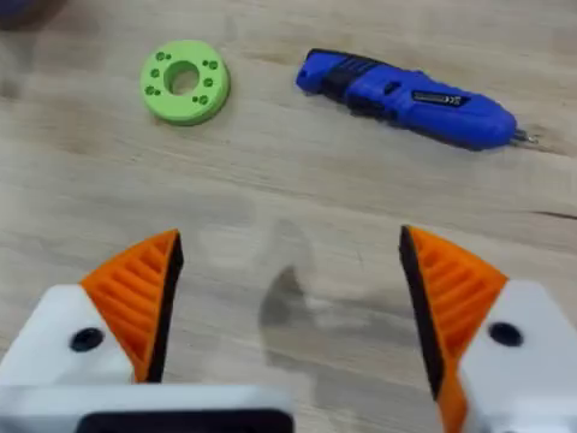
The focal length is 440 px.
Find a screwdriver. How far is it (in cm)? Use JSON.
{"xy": [390, 94], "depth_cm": 40.0}
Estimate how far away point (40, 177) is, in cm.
46.3
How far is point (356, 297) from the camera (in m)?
0.410
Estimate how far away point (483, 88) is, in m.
0.433
